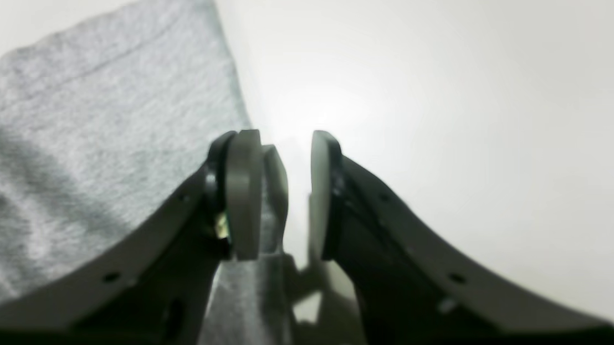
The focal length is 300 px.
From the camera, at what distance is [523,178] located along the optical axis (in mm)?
117

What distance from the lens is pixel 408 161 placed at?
0.123m

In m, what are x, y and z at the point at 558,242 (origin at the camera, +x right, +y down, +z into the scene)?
(0.094, 0.026, 0.114)

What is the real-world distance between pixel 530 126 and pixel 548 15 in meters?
0.044

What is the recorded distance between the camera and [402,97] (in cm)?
12.4

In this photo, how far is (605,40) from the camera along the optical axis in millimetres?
115

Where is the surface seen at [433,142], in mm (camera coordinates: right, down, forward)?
(50, -12, 121)

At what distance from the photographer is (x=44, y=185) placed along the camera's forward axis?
0.491 feet

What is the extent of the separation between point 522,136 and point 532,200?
25 millimetres

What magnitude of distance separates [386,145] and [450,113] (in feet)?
0.090

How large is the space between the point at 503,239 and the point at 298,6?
4.98 inches

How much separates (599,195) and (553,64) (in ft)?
0.170

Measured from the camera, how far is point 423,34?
123mm

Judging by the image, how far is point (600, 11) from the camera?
0.379 feet

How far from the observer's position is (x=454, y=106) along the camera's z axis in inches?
4.75

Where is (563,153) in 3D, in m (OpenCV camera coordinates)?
(0.096, -0.007, 0.115)

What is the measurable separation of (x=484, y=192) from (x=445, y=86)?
44 millimetres

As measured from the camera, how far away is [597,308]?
0.112 metres
